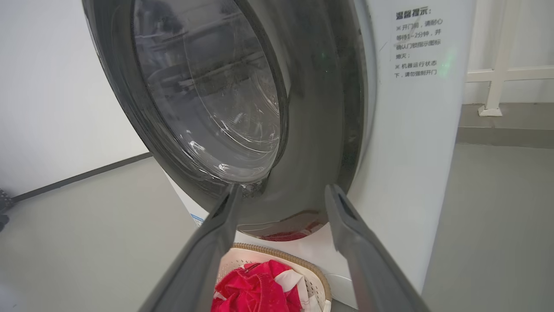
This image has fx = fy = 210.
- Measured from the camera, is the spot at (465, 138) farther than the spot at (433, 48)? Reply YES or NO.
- YES.
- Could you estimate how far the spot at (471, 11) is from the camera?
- Approximately 125 mm.
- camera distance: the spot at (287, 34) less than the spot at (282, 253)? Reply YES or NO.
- YES.
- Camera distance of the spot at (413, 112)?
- Approximately 172 mm.
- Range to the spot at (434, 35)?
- Approximately 140 mm.
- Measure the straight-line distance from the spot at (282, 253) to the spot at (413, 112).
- Approximately 359 mm.
